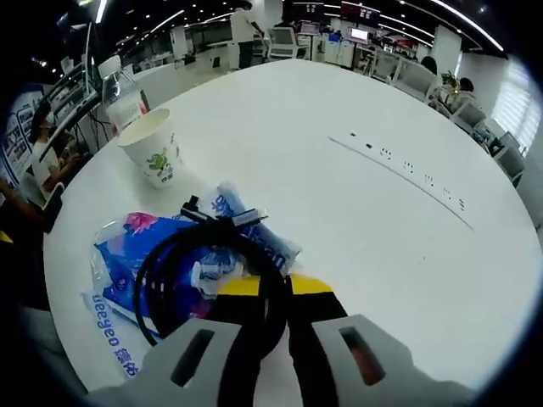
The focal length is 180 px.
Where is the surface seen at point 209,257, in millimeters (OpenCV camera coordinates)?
(-42, 37, 108)

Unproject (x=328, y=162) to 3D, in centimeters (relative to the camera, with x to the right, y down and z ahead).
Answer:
(6.8, -4.8, 21.5)

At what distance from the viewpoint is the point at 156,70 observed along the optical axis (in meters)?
1.066

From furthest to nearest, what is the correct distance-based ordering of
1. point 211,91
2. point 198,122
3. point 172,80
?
point 172,80, point 211,91, point 198,122

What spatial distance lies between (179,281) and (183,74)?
5.298 m

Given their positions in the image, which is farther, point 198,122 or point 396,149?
point 198,122

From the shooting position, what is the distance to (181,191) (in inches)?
7.51

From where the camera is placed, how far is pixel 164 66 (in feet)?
3.680

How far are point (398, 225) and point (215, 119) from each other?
327mm

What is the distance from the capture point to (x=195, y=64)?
3.651 metres

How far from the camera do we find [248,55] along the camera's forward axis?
256.4 cm

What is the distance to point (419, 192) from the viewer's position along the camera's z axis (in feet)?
0.612

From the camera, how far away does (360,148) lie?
23.4 cm

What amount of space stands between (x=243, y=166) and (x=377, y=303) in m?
0.203

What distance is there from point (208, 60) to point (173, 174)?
5378mm

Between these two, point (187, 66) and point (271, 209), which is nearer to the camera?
point (271, 209)

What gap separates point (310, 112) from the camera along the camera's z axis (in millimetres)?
298

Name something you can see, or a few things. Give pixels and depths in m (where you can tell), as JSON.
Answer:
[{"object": "paper cup", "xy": [153, 146], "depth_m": 0.139}, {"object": "white tabletop", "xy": [365, 220], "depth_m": 0.165}, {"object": "black cable coil", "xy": [182, 271]}, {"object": "clear plastic bottle", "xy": [119, 89]}]
